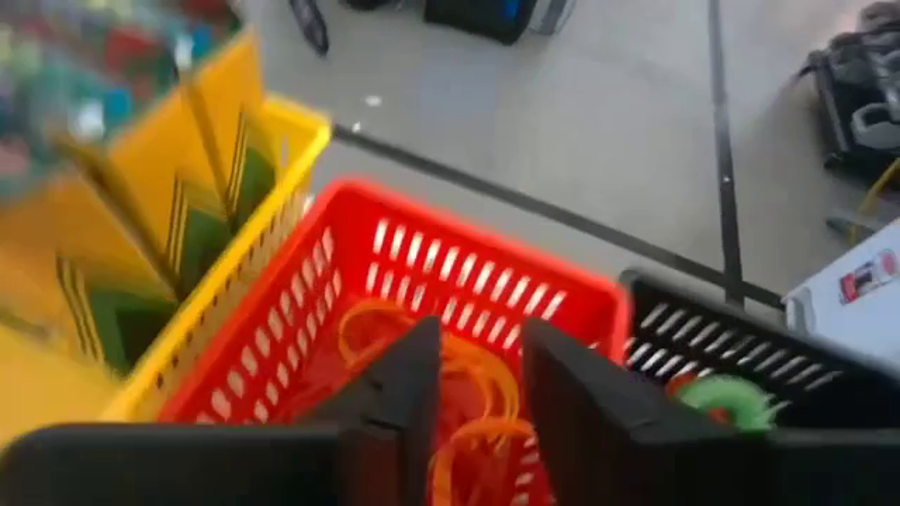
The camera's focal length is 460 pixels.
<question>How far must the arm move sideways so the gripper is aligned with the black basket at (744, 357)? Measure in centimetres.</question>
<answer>Close to 10.7 cm to the right.</answer>
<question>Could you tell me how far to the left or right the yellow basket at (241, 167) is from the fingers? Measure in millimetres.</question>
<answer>80 mm to the left to line up with the yellow basket at (241, 167).</answer>
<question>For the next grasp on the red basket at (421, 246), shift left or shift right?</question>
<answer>Left, I think.</answer>
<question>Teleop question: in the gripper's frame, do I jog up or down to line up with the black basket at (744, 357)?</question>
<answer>For pointing at the black basket at (744, 357), the required vertical shift in the end effector's frame is down.</answer>
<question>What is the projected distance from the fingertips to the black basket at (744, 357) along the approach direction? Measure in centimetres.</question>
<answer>Around 5.6 cm to go.</answer>
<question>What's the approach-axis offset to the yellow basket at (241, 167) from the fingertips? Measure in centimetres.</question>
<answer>Close to 5.8 cm.</answer>
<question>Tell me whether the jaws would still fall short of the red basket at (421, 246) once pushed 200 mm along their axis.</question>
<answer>No</answer>
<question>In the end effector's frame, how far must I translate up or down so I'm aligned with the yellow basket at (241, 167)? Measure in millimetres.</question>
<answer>The up/down move of the end effector in its own frame that lines it up with the yellow basket at (241, 167) is 30 mm up.</answer>
